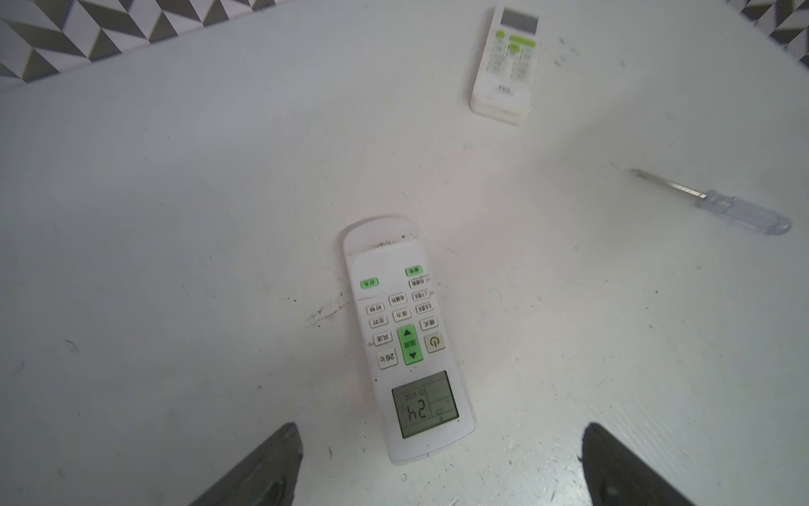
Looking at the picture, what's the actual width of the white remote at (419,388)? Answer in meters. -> ~0.054 meters
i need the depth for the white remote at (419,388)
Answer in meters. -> ~0.178 meters
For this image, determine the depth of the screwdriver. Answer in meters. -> ~0.270 meters
